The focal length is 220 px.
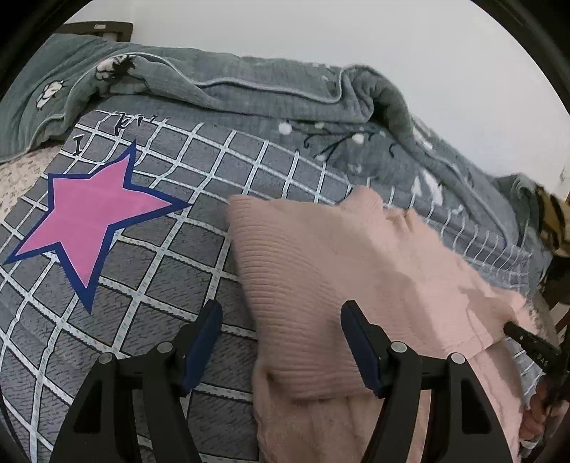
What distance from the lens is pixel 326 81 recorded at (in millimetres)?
287

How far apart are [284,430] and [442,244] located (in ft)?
1.134

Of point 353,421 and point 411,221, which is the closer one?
point 353,421

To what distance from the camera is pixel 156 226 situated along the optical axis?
0.149 m

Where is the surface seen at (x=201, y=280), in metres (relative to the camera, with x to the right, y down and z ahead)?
(-0.052, 0.021, 0.134)

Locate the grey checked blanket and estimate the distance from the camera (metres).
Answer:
(146, 279), 0.117 metres

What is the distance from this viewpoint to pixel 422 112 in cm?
51.3

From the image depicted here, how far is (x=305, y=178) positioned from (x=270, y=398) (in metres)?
0.239

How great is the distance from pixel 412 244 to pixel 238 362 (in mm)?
246

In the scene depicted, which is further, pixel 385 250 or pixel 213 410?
pixel 385 250

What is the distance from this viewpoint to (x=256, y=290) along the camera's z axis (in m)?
0.115

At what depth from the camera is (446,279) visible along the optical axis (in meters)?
0.224

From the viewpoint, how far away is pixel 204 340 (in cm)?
8.5

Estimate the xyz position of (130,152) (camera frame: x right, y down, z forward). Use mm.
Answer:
(-169, -106, 185)

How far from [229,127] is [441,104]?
2.410 ft

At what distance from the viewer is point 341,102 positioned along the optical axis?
0.906 feet

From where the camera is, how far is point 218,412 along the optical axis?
80mm

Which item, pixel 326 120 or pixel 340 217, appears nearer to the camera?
pixel 340 217
